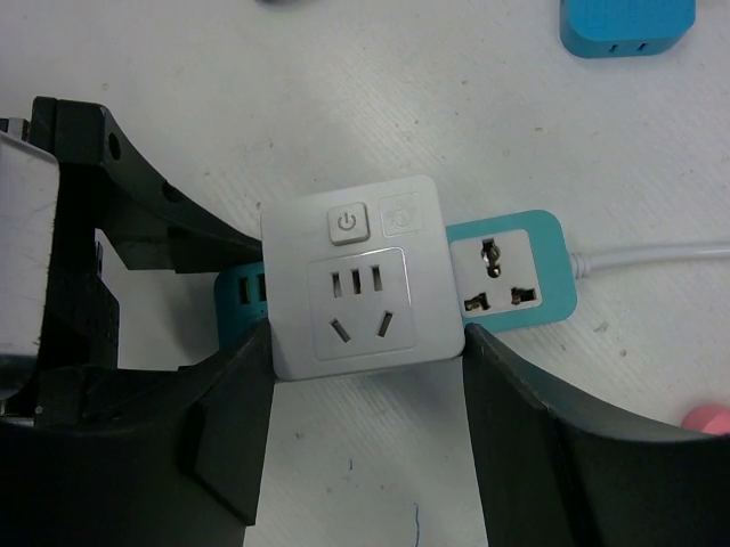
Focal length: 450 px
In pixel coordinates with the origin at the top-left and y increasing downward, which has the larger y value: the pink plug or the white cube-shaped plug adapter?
The pink plug.
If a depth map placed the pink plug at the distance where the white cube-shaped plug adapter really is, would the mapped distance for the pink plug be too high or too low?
Too low.
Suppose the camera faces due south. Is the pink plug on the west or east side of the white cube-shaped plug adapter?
West.
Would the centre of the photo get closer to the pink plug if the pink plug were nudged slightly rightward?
No.
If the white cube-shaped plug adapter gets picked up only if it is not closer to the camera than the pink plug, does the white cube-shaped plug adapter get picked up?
No.
